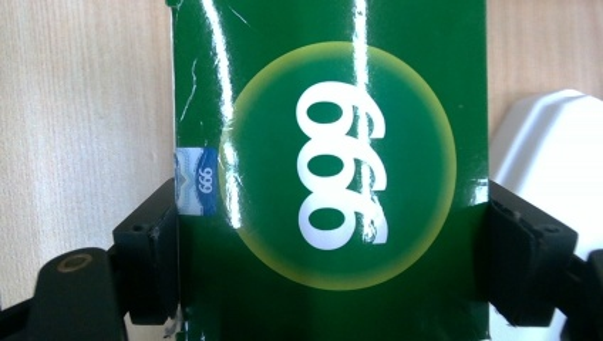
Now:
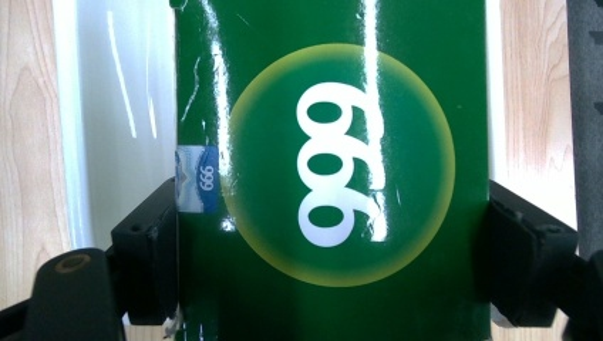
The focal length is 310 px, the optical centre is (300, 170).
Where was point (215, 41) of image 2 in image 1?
moved
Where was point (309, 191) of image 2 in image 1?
moved
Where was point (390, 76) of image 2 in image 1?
moved
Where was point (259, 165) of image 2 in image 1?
moved
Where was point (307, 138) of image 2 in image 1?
moved
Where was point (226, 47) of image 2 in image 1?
moved
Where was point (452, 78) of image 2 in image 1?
moved
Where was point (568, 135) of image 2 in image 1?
out of view
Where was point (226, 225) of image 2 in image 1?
moved
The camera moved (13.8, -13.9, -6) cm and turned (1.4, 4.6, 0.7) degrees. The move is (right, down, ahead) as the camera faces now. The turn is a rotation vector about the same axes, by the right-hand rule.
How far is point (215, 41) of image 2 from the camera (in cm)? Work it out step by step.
Same point in image 1: it moved, so can't triangulate
Depth: about 7.4 cm
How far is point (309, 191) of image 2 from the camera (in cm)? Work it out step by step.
Same point in image 1: it moved, so can't triangulate
Depth: about 7.5 cm
